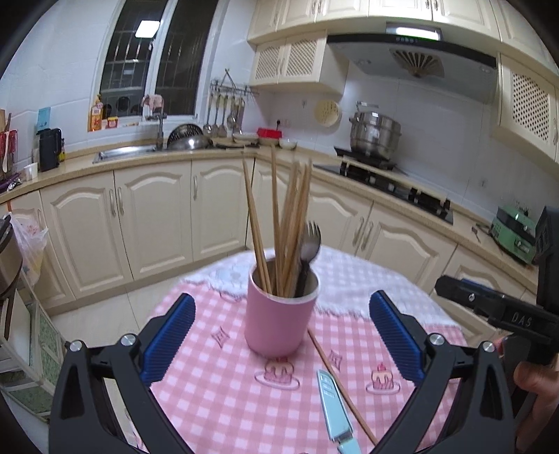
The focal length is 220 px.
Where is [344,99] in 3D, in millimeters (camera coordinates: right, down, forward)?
(461, -995, 1320)

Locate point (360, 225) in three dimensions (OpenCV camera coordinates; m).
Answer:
(0.348, -0.038, 0.916)

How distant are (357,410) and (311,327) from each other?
149 mm

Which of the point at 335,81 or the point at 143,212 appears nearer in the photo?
the point at 143,212

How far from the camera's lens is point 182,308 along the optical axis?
95mm

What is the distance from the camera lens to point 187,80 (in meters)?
1.252

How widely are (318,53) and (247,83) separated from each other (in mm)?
746

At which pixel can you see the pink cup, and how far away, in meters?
[279, 318], 0.209 meters

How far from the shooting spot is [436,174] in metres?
1.042

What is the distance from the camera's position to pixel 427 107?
0.939 meters

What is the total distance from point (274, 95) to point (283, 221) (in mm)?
1983

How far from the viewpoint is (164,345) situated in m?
0.073

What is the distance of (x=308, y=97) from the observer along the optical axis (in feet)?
5.004

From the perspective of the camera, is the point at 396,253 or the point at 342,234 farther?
the point at 342,234

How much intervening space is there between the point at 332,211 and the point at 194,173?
0.751 meters

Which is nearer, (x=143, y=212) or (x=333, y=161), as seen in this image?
(x=143, y=212)

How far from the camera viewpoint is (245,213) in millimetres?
1472

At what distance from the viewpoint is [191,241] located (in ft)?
4.130
